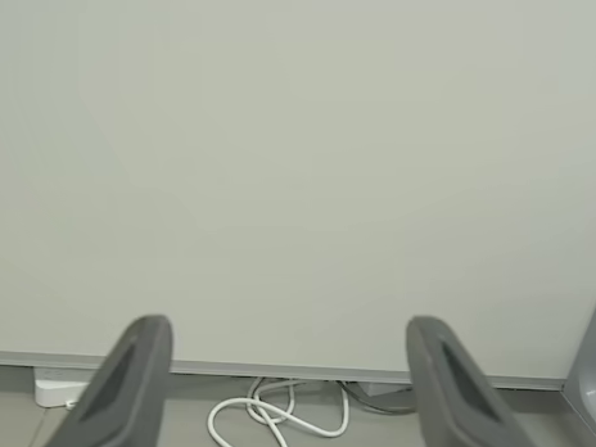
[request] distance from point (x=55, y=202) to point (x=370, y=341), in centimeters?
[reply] It's about 42.3 centimeters.
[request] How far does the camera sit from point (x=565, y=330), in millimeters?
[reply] I'd say 841 millimeters.
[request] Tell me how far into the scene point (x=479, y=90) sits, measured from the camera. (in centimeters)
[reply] Estimated at 69.9 centimeters.
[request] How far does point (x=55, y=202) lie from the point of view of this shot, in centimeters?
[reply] About 71.4 centimeters from the camera.
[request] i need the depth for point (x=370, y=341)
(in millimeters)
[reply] Roughly 823 millimeters from the viewpoint.
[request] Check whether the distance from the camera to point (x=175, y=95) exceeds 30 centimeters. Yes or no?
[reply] Yes.
